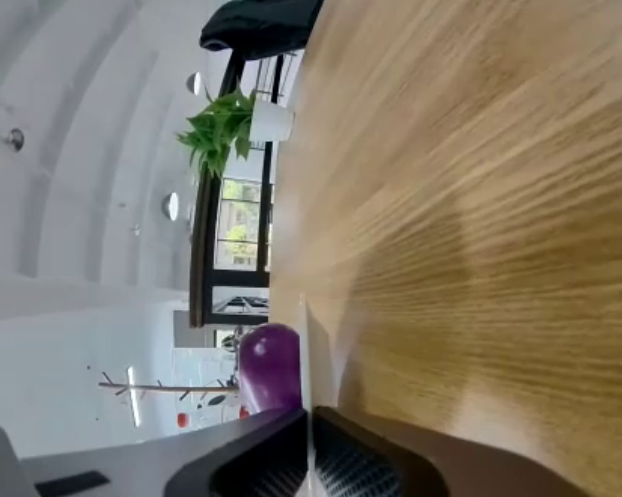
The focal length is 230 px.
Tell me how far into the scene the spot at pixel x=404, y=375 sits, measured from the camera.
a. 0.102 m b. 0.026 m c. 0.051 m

a

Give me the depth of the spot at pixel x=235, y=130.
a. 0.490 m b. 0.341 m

a

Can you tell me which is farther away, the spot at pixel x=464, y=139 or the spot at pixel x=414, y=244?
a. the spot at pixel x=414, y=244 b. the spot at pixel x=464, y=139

a

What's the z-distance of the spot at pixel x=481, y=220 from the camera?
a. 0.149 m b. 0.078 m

b

